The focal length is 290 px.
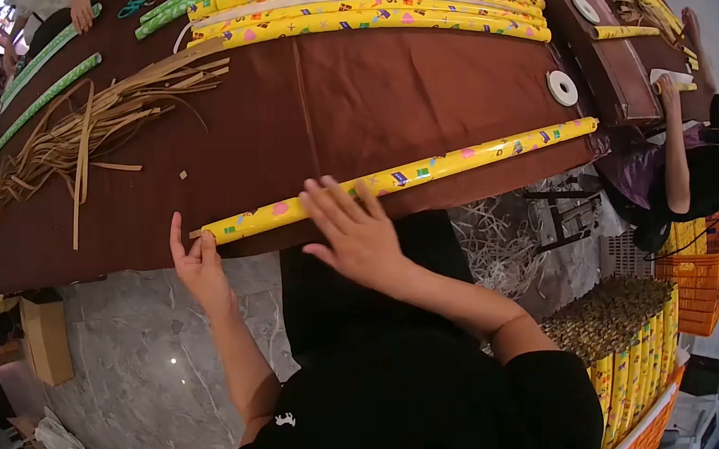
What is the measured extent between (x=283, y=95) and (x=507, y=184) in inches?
14.97

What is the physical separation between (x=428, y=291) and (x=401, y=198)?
0.419ft

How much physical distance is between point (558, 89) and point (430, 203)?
356mm

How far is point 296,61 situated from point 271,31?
0.232ft

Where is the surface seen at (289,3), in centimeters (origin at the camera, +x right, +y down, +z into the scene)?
(-11.4, -36.9, 36.2)

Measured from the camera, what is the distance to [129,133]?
35.3 centimetres

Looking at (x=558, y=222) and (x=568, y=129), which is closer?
(x=568, y=129)

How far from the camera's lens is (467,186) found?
40.1 cm

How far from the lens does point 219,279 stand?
1.052ft

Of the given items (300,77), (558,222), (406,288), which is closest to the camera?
(406,288)

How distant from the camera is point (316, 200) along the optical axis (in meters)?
0.34

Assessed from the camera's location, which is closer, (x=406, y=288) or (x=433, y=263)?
(x=406, y=288)

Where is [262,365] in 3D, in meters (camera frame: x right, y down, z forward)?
(-0.136, 0.206, 0.359)

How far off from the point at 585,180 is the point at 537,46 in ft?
2.12

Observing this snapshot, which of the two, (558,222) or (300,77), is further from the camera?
(558,222)

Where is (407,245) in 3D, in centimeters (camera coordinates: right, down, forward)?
(9.6, 4.2, 56.4)

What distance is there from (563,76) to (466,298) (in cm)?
47.0

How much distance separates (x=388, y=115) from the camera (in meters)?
0.39

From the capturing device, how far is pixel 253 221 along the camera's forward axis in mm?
345

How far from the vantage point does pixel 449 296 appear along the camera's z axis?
33.6cm

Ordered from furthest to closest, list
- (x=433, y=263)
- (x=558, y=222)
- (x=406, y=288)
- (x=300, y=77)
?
(x=558, y=222) > (x=433, y=263) > (x=300, y=77) > (x=406, y=288)

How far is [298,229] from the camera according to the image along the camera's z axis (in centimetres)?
42.6

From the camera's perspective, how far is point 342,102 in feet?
1.27
